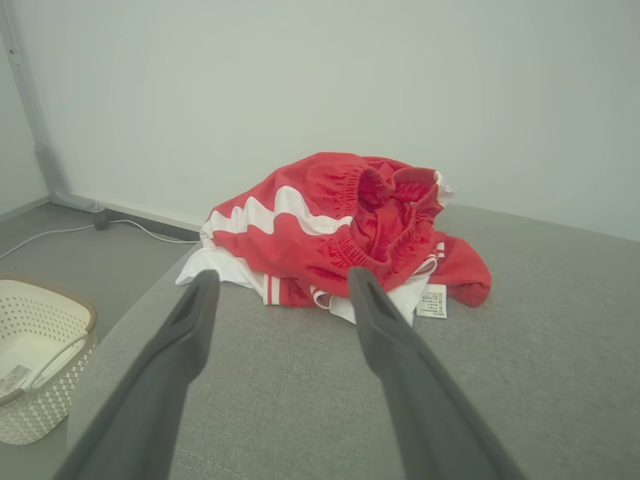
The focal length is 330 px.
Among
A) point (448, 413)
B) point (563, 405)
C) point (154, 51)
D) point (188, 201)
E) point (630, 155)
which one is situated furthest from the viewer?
point (188, 201)

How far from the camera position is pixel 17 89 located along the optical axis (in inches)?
34.06

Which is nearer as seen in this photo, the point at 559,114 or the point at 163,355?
the point at 163,355

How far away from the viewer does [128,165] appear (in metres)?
0.966

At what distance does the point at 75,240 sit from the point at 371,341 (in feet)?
4.077

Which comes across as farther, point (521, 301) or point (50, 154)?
point (50, 154)

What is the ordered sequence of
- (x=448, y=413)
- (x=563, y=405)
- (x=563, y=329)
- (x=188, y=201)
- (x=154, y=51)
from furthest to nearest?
(x=188, y=201) > (x=154, y=51) > (x=563, y=329) > (x=563, y=405) > (x=448, y=413)

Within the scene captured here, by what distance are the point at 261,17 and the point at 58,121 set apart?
29.27 inches

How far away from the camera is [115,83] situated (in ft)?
2.709

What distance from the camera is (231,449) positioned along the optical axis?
0.202 metres

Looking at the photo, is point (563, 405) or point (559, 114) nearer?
point (563, 405)

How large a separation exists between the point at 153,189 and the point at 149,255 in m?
0.210

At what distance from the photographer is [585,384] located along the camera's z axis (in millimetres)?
258

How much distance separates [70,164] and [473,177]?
120.8cm

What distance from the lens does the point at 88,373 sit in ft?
0.831

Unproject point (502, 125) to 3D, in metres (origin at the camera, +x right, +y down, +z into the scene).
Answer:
(0.352, -0.222, 0.668)

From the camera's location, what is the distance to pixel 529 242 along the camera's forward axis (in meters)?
0.444

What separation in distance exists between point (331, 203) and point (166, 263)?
2.668ft

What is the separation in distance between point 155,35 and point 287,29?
323 millimetres

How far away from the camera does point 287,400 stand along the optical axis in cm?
22.8

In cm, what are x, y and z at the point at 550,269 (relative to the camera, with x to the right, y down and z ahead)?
(26.1, 3.4, 38.8)

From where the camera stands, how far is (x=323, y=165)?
1.139ft

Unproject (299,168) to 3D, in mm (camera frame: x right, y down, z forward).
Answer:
(-24, -80, 371)
